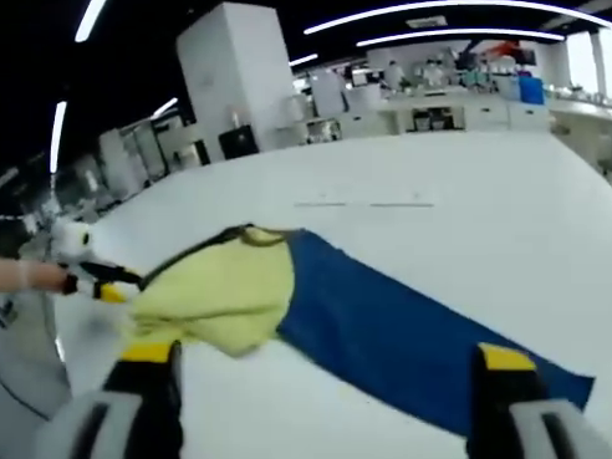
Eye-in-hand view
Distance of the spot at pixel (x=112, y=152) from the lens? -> 4538 mm.
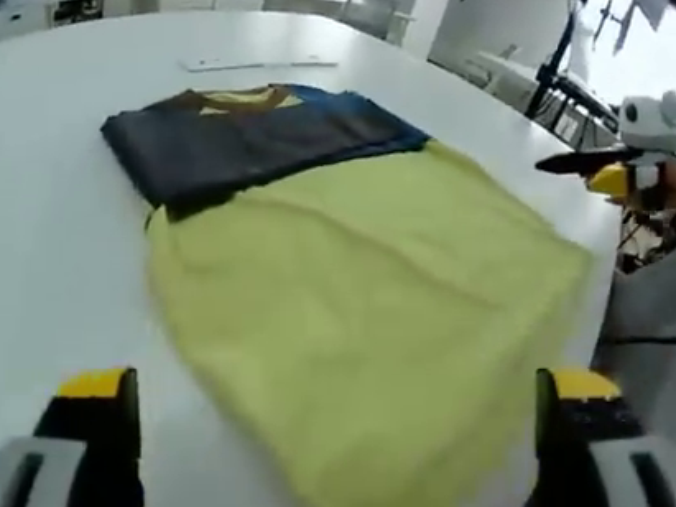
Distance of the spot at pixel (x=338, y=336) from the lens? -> 185 mm.
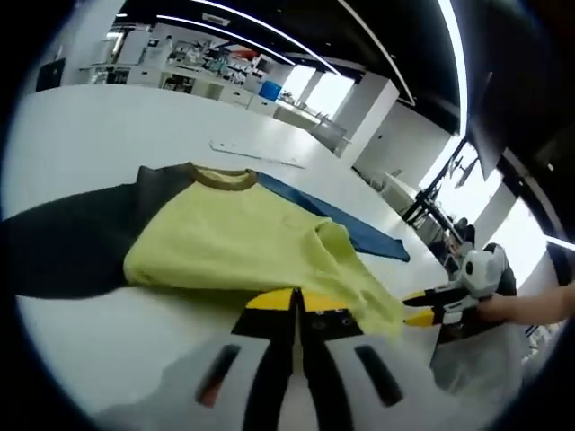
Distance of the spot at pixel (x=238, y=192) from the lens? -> 293 mm.
